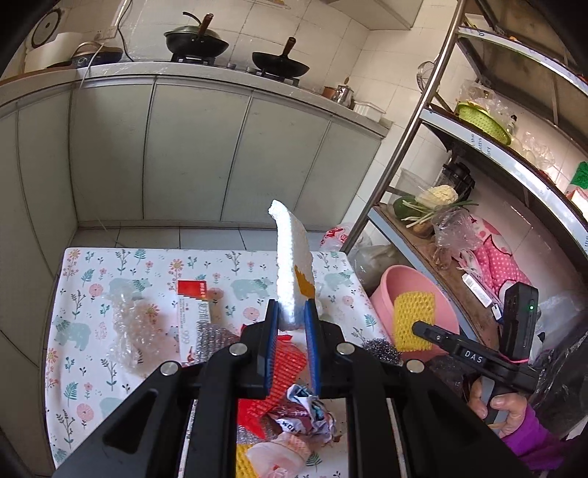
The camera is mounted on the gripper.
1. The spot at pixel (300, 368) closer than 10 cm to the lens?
no
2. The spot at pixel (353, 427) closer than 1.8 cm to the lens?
no
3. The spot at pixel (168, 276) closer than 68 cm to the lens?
yes
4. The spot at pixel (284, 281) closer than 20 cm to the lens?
yes
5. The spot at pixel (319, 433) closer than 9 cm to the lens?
no
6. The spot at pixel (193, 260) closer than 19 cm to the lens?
no
